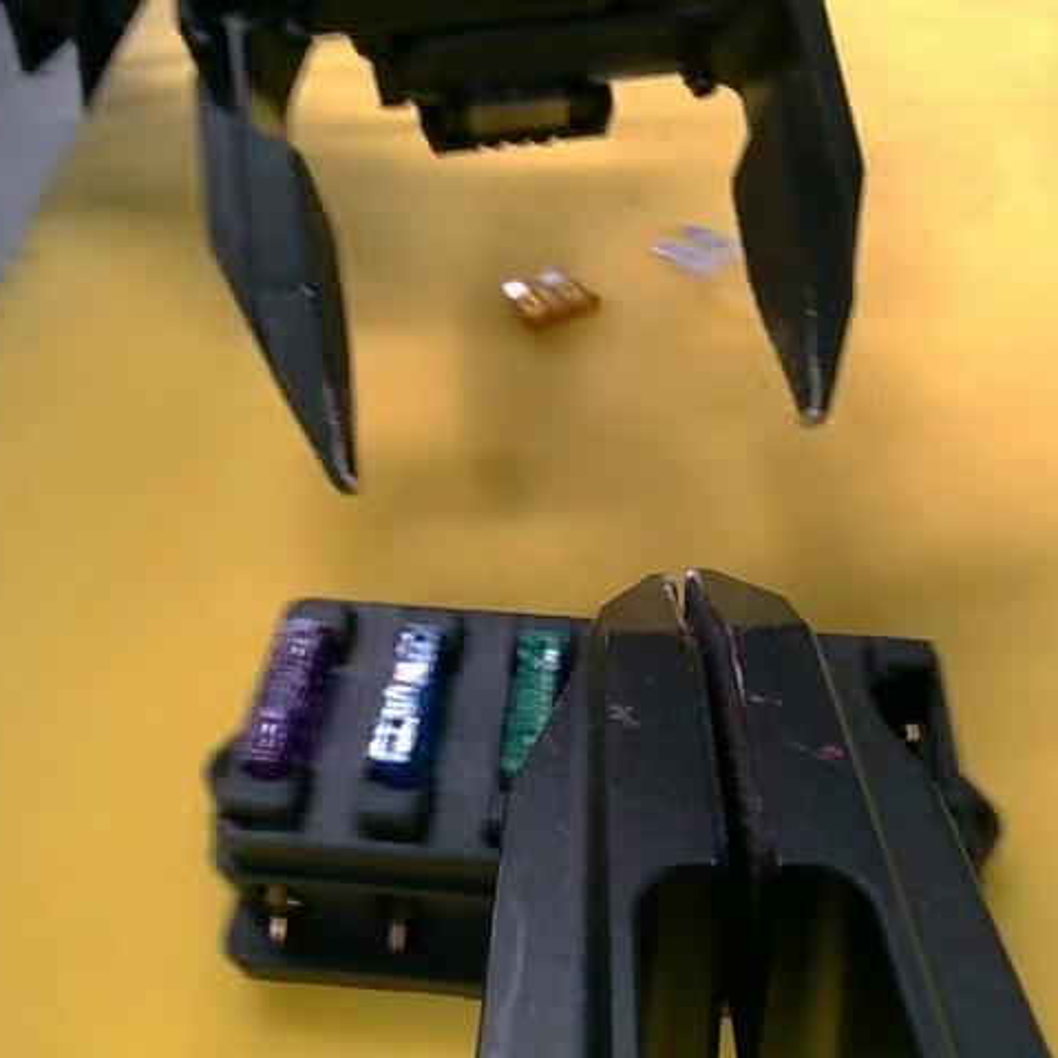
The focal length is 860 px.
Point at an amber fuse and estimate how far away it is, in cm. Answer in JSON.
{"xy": [553, 294], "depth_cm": 19.7}
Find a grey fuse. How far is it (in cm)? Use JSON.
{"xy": [694, 248], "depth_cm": 20.8}
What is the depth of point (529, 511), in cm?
16.5
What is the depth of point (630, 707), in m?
0.067
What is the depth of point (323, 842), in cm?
10.3
